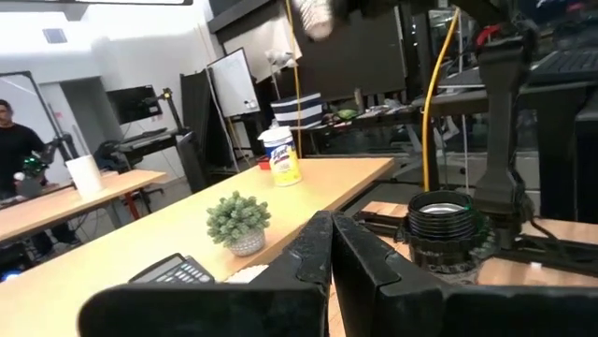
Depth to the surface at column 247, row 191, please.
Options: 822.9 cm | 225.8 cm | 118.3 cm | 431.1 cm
118.3 cm
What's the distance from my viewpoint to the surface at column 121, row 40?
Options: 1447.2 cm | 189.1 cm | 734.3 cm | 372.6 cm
372.6 cm
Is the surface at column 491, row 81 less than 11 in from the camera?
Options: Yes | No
No
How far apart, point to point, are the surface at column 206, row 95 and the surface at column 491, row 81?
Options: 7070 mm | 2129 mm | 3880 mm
3880 mm
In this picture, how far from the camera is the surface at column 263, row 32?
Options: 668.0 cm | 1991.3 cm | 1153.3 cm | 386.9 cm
386.9 cm
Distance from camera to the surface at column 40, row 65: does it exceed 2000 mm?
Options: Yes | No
Yes
